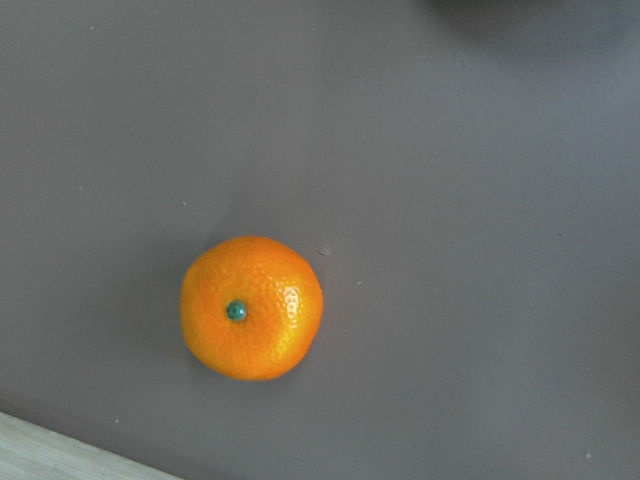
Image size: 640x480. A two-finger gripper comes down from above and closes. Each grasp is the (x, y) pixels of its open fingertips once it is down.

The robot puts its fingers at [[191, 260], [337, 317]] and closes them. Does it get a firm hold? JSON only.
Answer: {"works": true}

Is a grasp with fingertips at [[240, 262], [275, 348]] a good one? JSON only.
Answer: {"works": false, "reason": "too_narrow"}

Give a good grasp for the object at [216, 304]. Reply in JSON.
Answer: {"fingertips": [[226, 226], [290, 386]]}

